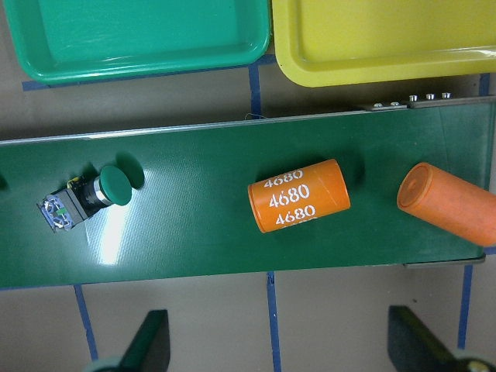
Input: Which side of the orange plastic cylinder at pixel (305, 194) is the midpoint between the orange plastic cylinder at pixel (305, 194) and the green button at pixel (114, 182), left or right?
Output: left
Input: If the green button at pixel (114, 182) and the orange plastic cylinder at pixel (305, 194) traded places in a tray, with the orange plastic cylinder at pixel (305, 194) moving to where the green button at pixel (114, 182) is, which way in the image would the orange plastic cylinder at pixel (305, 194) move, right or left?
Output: left
